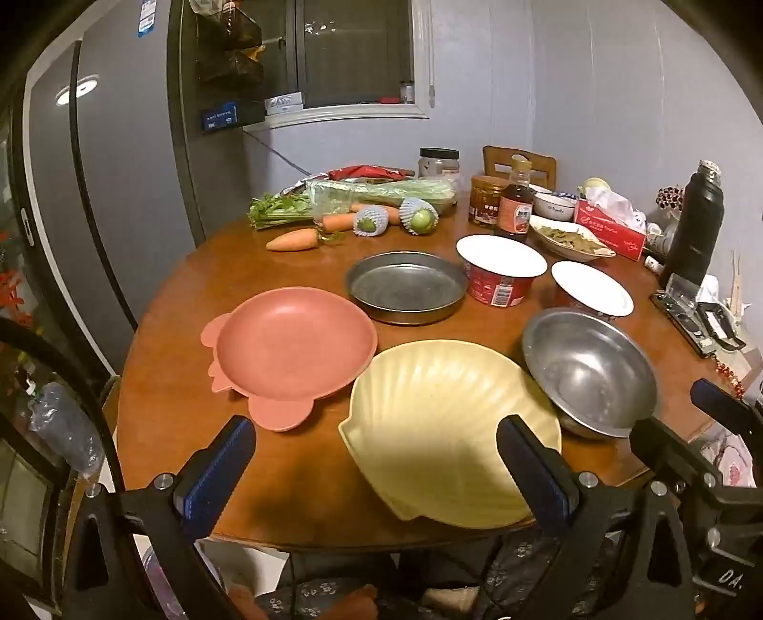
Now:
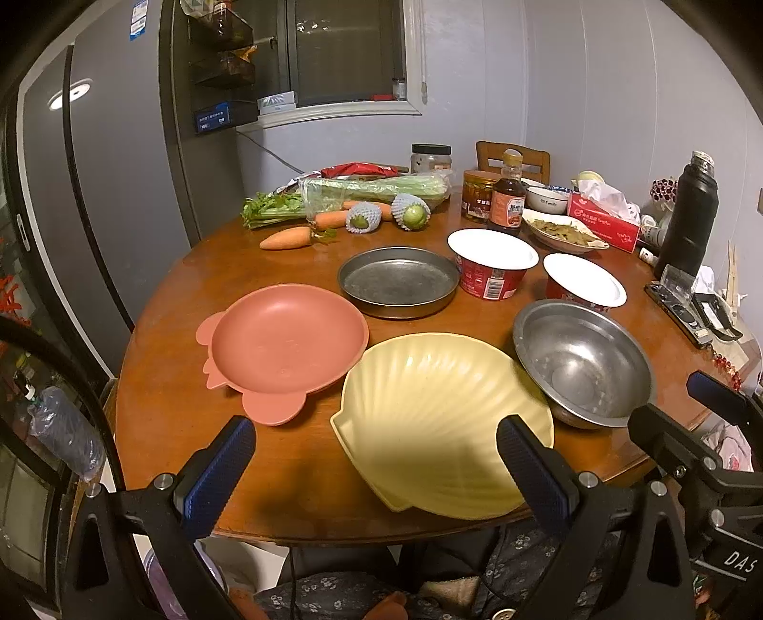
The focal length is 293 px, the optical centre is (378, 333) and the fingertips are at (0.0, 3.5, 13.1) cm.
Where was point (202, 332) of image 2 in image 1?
[207, 333]
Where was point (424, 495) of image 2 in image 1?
[432, 504]
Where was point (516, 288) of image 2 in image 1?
[524, 295]
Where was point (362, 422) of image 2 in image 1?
[370, 429]
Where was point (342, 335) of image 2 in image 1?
[350, 340]
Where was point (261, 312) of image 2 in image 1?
[267, 315]
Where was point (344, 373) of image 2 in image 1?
[352, 379]
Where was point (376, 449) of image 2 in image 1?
[384, 456]
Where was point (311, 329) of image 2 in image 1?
[318, 333]
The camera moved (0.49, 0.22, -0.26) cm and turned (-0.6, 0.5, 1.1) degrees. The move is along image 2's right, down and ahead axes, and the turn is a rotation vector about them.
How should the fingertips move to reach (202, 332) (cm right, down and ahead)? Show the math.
Match in image 1: (207, 333)
Lens distortion: too large to triangulate
Depth by eye ~ 24.7 cm
Right of the camera ~ -17.0 cm
Down from the camera ~ -0.1 cm
From the fingertips = (right, down, depth) - fingertips = (-17.0, -0.1, 24.7) - (0.0, 3.5, 13.1) = (-17.0, -3.6, 11.6) cm
If I closed now, would that point be between the fingertips? no
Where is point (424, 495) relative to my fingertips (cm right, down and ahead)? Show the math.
Match in image 1: (432, 504)
Lens distortion: too large to triangulate
Depth by eye ~ 15.2 cm
Right of the camera ~ 2.7 cm
Down from the camera ~ 9.5 cm
From the fingertips = (right, down, depth) - fingertips = (2.7, 9.5, 15.2) - (0.0, 3.5, 13.1) = (2.7, 6.0, 2.1) cm
If I closed now, would that point be between the fingertips? no
